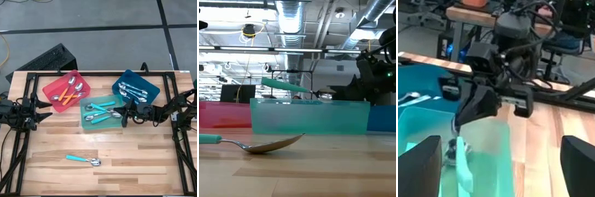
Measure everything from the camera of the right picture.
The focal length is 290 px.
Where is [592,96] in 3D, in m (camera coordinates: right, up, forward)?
(0.283, 0.005, 0.888)

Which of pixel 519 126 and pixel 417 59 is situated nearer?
pixel 519 126

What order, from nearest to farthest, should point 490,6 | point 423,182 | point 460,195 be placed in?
point 423,182 < point 460,195 < point 490,6

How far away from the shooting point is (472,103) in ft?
1.554

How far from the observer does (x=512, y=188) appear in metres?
0.362

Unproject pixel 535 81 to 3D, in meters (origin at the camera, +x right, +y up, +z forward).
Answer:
(0.117, 0.052, 0.893)

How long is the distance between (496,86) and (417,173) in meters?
0.423

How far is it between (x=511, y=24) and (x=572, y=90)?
0.368 metres

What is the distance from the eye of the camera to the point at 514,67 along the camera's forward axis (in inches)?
20.20

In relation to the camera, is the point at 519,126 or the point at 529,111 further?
the point at 519,126

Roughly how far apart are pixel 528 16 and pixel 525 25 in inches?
1.74

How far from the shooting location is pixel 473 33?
2881 millimetres

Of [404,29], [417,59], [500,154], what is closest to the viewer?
[500,154]

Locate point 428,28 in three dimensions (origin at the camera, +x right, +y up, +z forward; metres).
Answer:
(-1.086, 1.107, 4.531)

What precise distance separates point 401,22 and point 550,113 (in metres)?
4.268

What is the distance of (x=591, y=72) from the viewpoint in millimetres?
3594

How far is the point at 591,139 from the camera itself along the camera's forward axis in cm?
66.3

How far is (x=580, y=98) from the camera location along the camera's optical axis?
2.735ft

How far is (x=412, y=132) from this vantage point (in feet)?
1.664

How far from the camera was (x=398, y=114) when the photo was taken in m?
0.490

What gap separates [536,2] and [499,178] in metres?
0.318

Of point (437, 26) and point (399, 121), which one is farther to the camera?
point (437, 26)

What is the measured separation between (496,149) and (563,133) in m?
0.206
